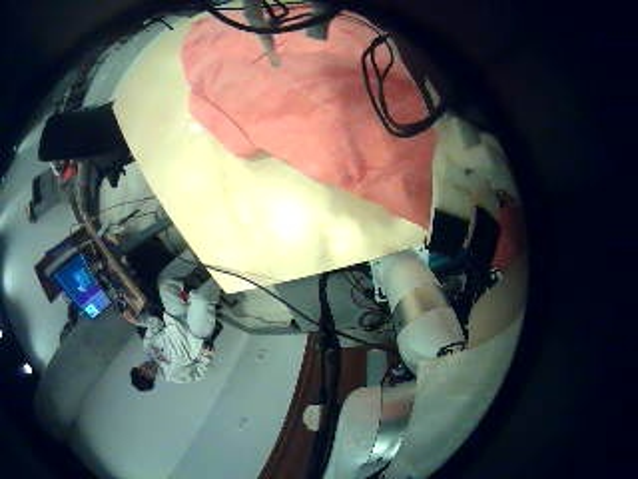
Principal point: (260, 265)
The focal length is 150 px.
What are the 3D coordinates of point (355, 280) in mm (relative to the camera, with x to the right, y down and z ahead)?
(277, 43, 388)

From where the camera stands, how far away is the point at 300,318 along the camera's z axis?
2.076 ft

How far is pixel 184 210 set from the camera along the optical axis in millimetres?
306

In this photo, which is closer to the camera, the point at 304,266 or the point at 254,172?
the point at 254,172

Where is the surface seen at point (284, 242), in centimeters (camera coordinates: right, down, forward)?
(4.3, -4.2, 26.7)

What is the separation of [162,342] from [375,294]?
145.4 cm

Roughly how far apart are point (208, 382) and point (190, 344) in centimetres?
84.3

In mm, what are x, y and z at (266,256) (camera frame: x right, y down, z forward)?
(11, -18, 300)

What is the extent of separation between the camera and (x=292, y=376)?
4.028 feet

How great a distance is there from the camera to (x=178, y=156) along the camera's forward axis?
0.231 meters

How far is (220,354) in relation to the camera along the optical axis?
176.0 centimetres

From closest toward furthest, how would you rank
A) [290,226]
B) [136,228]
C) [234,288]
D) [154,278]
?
[290,226], [234,288], [154,278], [136,228]

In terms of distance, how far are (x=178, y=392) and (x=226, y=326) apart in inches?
43.95

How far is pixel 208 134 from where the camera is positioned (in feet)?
0.628

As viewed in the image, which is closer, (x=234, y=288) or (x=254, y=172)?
(x=254, y=172)

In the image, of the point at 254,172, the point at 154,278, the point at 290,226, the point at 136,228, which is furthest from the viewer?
the point at 136,228

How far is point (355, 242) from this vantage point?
0.712 ft

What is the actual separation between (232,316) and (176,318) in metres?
1.080

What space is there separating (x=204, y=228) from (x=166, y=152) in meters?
0.191

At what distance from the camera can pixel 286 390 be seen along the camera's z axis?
1.119m

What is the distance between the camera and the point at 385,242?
19.5 centimetres

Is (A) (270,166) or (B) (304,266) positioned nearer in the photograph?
(A) (270,166)

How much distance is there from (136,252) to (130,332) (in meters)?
1.060
